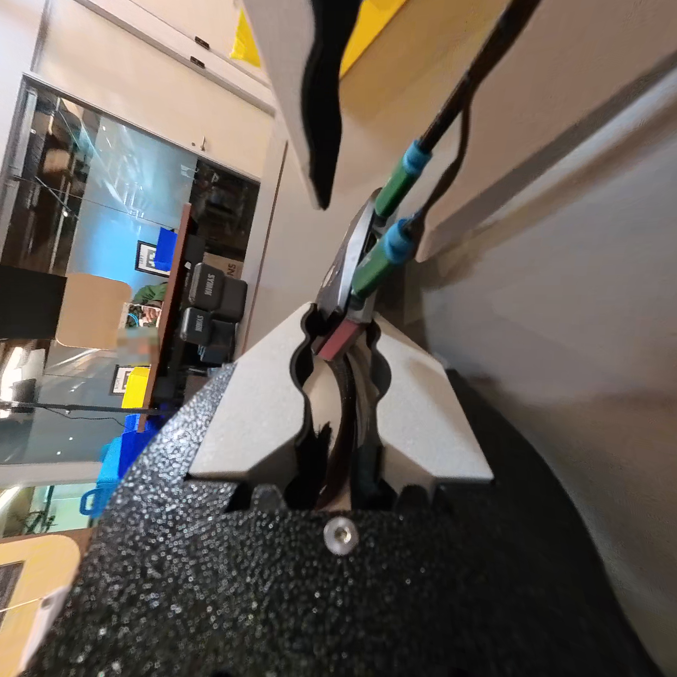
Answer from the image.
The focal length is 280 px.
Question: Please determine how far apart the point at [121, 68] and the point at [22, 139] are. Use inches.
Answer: 48.7 inches.

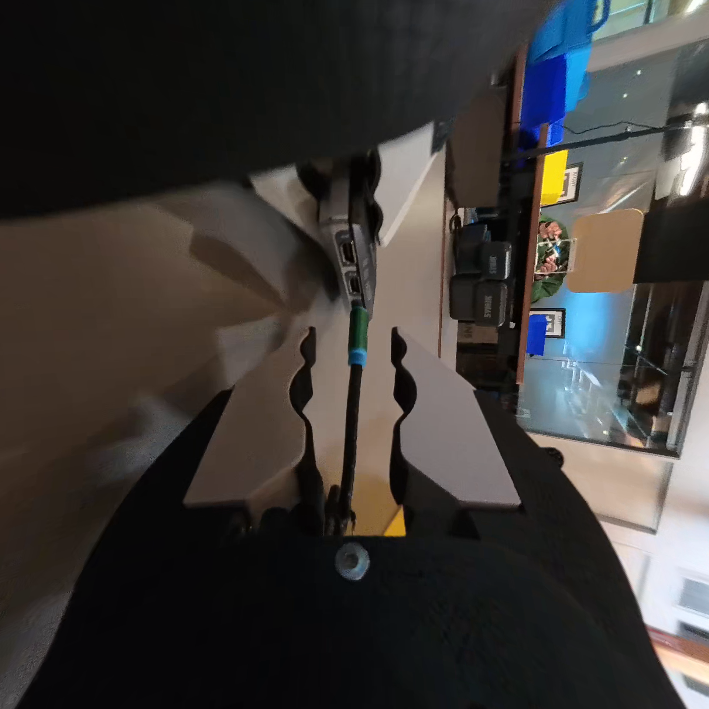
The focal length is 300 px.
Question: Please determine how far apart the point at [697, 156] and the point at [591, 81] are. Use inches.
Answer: 105.6 inches.

